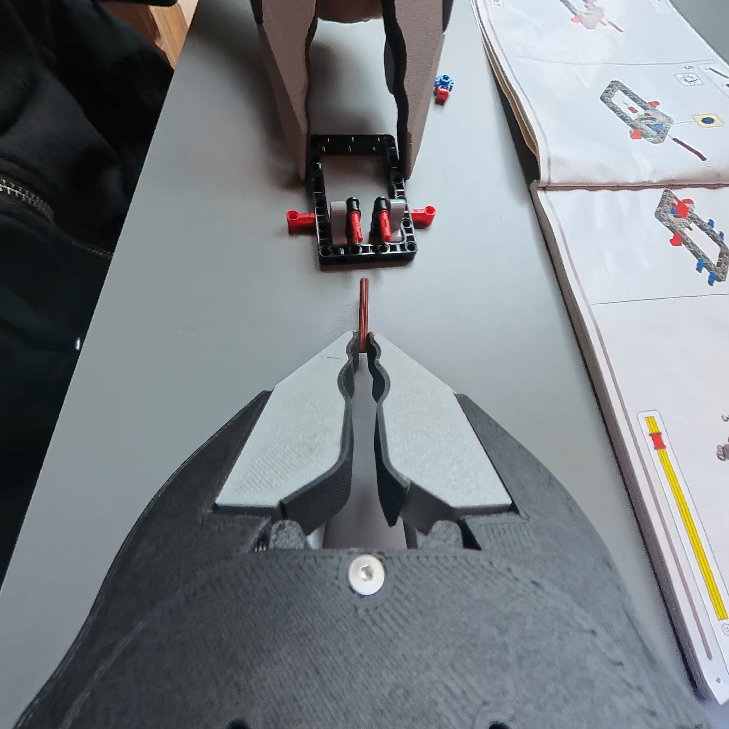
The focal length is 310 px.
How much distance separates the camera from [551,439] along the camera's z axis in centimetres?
15.6

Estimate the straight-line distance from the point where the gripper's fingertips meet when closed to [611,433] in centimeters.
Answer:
13.9

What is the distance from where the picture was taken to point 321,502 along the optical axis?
2.72 inches

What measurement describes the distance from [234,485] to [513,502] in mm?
61

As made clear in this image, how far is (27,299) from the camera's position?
154 millimetres

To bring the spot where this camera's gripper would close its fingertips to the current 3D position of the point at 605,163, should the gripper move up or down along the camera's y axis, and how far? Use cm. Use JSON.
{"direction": "up", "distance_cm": 12.0}

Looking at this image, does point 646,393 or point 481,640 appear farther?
point 646,393

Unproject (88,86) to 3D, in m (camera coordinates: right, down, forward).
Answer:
(-0.173, -0.174, 0.191)

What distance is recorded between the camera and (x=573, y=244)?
188 millimetres

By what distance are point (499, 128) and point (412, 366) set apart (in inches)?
8.49

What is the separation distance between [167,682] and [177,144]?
246 mm

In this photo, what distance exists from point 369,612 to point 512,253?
0.198 metres

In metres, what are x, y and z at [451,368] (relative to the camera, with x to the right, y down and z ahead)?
(0.046, 0.002, 0.162)

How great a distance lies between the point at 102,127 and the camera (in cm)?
20.4

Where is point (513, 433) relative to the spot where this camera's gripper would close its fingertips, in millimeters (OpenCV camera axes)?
(76, 49, 2)

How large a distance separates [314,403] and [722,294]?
259 millimetres

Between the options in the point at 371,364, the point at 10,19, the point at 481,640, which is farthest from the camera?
the point at 10,19

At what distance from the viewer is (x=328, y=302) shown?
167 mm

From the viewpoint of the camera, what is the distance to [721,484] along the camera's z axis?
15.3 centimetres

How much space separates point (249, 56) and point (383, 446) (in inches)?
11.25

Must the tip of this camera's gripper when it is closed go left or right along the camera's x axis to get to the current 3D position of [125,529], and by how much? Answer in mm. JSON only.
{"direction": "left", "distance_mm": 99}

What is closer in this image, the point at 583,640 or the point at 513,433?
the point at 583,640

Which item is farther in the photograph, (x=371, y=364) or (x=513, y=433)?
(x=513, y=433)

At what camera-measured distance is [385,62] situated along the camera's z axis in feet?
0.653

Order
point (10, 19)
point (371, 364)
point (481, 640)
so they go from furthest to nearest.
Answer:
point (10, 19) → point (371, 364) → point (481, 640)

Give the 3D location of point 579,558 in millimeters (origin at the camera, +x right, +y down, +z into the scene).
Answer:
(39, 35, 56)

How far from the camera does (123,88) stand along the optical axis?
0.657 feet
